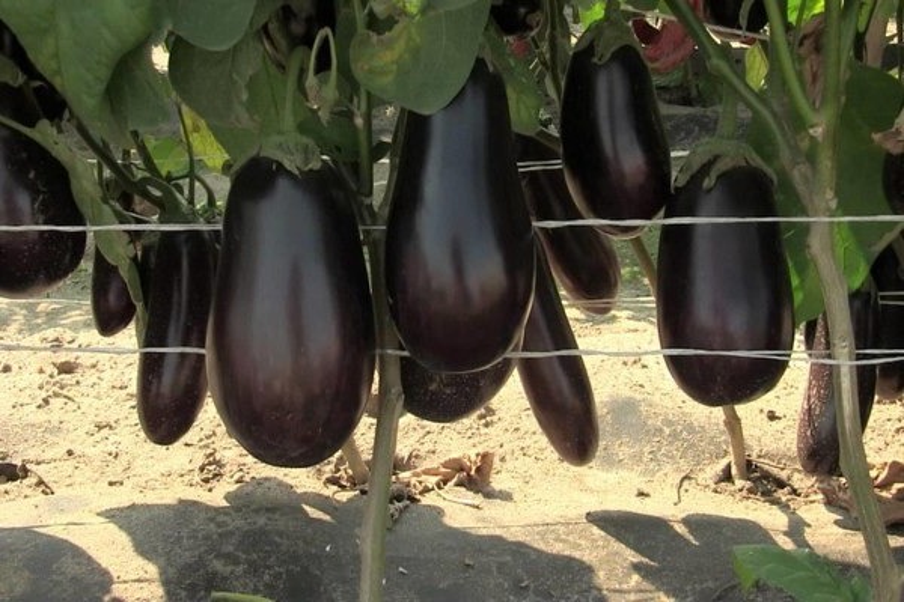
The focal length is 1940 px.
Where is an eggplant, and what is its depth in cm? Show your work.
Location: (458, 234)
Edges: (455, 369), (479, 59)
Size in pixels = √((479 - 455)² + (369 - 59)²) = 311 px
Actual size ≈ 18.6 cm
Distance from the camera = focal length · actual size / size in pixels = 1940 · 18.6 / 311 = 116.0 cm
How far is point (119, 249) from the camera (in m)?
1.352
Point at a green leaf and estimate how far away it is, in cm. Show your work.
Location: (517, 85)
Edges: (491, 29), (535, 131)
Size in pixels = √((535 - 491)² + (131 - 29)²) = 111 px
Actual size ≈ 8.0 cm
Distance from the camera = focal length · actual size / size in pixels = 1940 · 8.0 / 111 = 139.8 cm
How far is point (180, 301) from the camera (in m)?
1.413
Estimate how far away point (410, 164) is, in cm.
117.6
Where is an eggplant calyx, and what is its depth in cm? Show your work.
Location: (719, 161)
Edges: (681, 166), (758, 155)
Size in pixels = √((758 - 681)² + (166 - 155)²) = 78 px
Actual size ≈ 5.0 cm
Distance from the camera = focal length · actual size / size in pixels = 1940 · 5.0 / 78 = 124.4 cm
